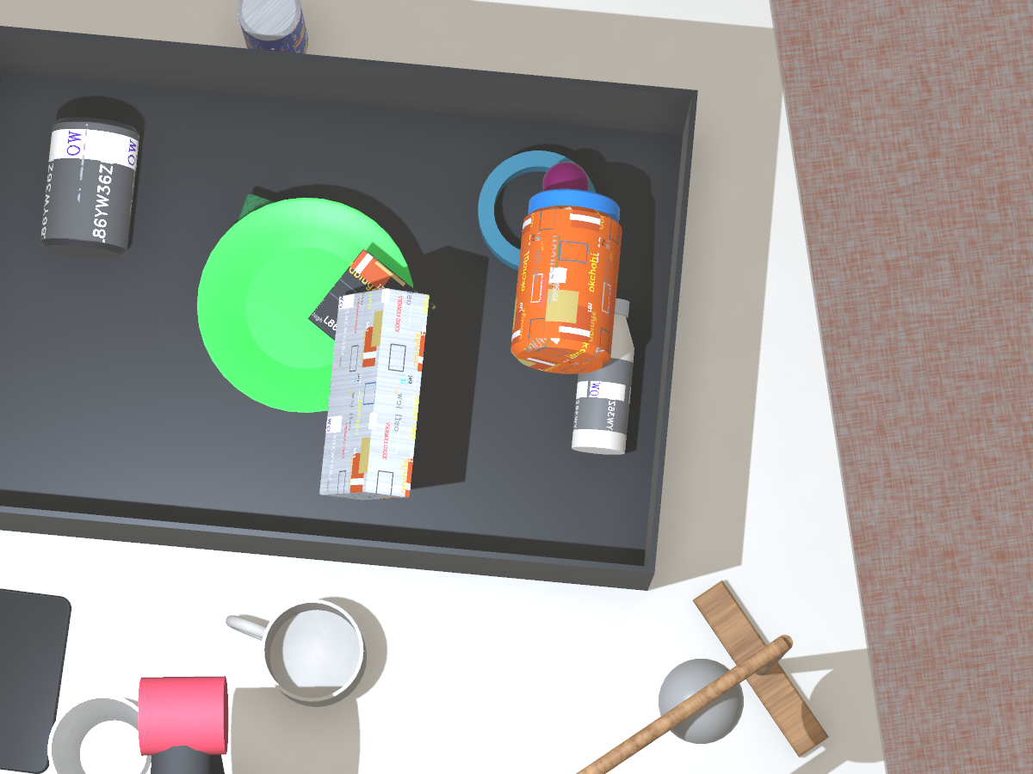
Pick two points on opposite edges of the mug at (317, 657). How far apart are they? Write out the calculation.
Actual span: about 9.4 cm
Edges: (280, 610), (347, 695)
Apparent span = sqrt((347 - 280)^2 + (695 - 610)^2) = 108 px
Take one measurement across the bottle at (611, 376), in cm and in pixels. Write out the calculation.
Actual span: about 4.2 cm
Edges: (581, 373), (631, 378)
Apparent span = sqrt((631 - 581)^2 + (378 - 373)^2) = 50 px
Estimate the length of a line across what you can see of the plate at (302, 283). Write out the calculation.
Actual span: about 18.1 cm
Edges: (232, 384), (354, 209)
Apparent span = sqrt((354 - 232)^2 + (384 - 209)^2) = 213 px
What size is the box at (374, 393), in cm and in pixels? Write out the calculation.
Actual span: about 17.2 cm
Edges: (364, 499), (385, 288)
Apparent span = sqrt((385 - 364)^2 + (499 - 288)^2) = 212 px
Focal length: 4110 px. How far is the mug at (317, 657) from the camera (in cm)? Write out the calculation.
Distance = focal length * actual span / apparent span = 4110 * 9.4 / 108 = 357.7 cm
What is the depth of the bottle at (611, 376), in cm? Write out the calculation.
Distance = focal length * actual span / apparent span = 4110 * 4.2 / 50 = 345.2 cm
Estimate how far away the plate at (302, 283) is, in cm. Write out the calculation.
Distance = focal length * actual span / apparent span = 4110 * 18.1 / 213 = 349.3 cm
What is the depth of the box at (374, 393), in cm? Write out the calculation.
Distance = focal length * actual span / apparent span = 4110 * 17.2 / 212 = 333.5 cm
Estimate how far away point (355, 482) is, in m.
3.34
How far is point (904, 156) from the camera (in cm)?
431.0
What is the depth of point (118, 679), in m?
3.48
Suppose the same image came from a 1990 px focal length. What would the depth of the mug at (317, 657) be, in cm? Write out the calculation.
Distance = focal length * actual span / apparent span = 1990 * 9.4 / 108 = 173.2 cm
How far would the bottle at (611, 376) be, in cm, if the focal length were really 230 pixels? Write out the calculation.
Distance = focal length * actual span / apparent span = 230 * 4.2 / 50 = 19.3 cm
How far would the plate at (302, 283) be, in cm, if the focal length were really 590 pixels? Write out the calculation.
Distance = focal length * actual span / apparent span = 590 * 18.1 / 213 = 50.1 cm
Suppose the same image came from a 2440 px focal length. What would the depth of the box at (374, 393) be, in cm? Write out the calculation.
Distance = focal length * actual span / apparent span = 2440 * 17.2 / 212 = 198.0 cm
